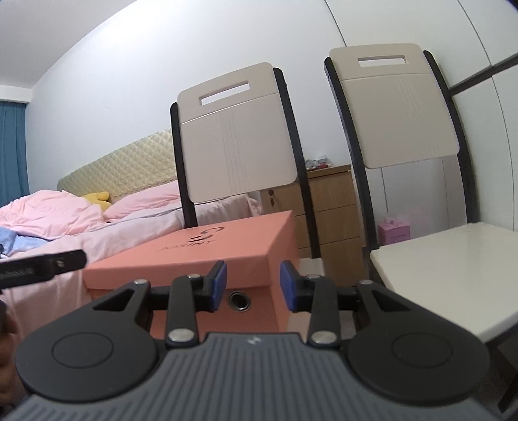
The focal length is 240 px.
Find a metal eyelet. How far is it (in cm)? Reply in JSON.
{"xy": [240, 300], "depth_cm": 24.1}
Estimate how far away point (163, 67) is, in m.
1.482
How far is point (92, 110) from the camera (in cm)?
165.9
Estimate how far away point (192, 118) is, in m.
0.625
